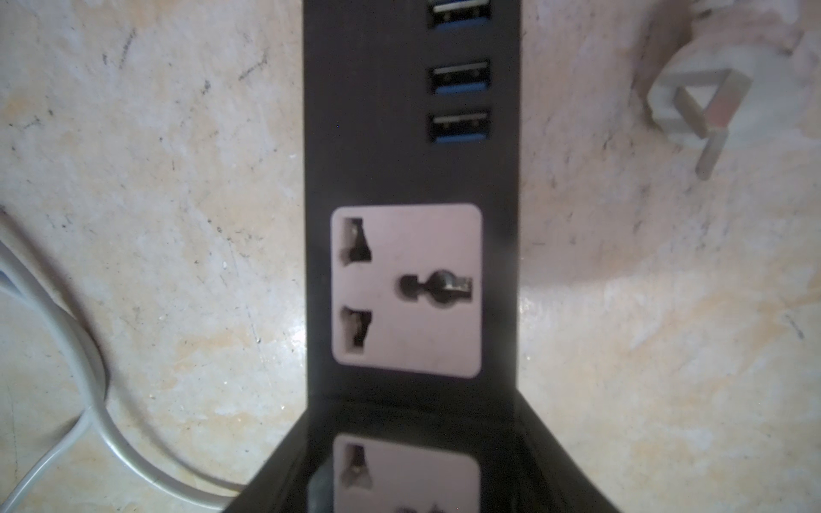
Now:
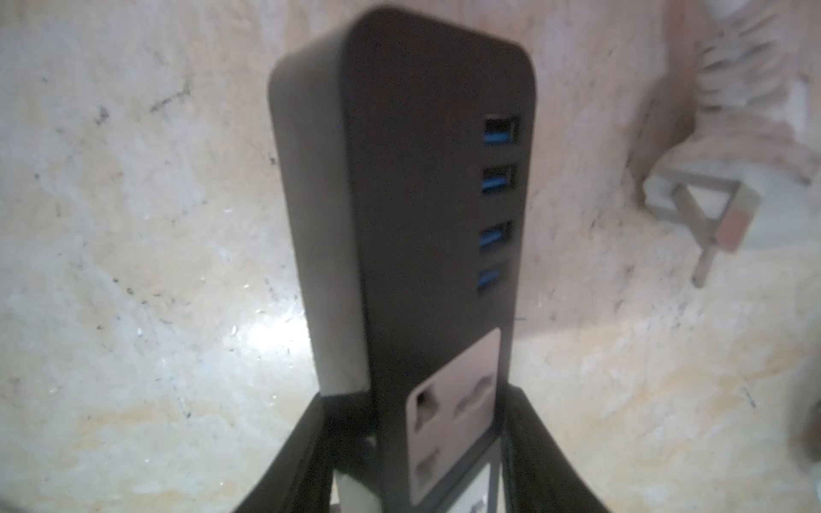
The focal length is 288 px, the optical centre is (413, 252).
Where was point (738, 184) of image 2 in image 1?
[728, 71]
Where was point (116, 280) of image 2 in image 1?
[209, 220]
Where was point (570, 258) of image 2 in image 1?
[585, 181]
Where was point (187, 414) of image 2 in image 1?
[258, 340]
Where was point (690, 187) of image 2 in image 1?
[688, 88]
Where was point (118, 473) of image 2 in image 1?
[204, 394]
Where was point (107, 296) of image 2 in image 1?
[203, 234]
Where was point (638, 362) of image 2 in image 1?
[664, 287]
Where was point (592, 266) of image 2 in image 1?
[607, 187]
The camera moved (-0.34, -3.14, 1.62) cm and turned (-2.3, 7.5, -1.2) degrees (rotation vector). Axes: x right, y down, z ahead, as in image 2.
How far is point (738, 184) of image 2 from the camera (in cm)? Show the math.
In image 1: (728, 71)
Lens distortion: small, but non-square pixels can throw off triangulation
Depth by eye: about 7.0 cm
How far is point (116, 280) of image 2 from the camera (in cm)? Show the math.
In image 1: (209, 220)
Lens distortion: small
Without the rotation = (209, 220) rotated by (2.3, -7.5, 1.2) degrees = (146, 199)
Parallax in y = 199 - 280 = -81 px
Pixels from centre = 199 - 252 = -53 px
Depth = (focal length * move down - pixels from centre * move ahead) / parallax = (288 * (-3.14) - (-53) * 1.62) / (-81) = (-904.32 - (-85.86)) / (-81) = -818.46 / (-81) = 10.1 cm
